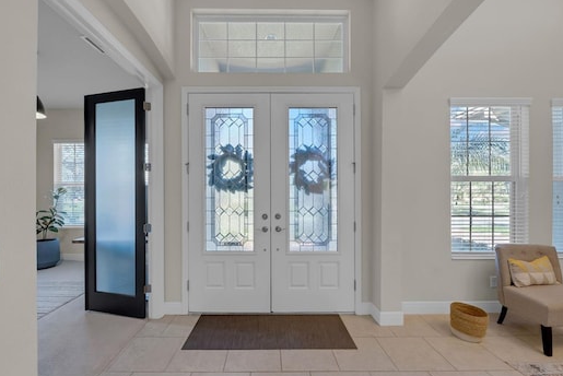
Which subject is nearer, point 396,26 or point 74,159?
point 396,26

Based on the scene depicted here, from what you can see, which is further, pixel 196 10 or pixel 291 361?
pixel 196 10

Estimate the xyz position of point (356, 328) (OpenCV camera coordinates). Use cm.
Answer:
(74, 139, 297)

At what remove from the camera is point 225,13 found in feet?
11.2

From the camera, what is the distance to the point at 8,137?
104cm

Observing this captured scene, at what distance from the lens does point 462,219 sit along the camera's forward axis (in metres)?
3.48

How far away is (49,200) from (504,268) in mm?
7481

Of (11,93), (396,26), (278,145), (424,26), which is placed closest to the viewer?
(11,93)

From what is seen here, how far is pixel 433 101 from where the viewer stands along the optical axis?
3.47 metres

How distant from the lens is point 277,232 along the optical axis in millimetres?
3279

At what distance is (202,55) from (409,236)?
3.04 meters

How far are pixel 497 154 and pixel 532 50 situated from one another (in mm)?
1181

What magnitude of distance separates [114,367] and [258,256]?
1.60m

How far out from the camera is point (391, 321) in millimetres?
3041

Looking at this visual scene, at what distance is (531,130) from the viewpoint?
354 cm

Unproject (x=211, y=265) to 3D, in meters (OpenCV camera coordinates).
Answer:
(-0.76, 0.84, 3.24)

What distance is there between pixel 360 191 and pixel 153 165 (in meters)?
2.22

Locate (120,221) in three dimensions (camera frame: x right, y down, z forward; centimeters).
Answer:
(-176, 37, 324)

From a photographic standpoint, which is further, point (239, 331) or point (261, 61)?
point (261, 61)

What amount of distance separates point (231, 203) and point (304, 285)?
1196 millimetres

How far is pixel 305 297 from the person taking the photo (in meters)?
3.27

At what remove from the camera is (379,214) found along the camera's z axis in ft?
10.3

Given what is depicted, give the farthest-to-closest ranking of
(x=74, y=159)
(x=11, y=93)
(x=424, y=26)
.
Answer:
1. (x=74, y=159)
2. (x=424, y=26)
3. (x=11, y=93)
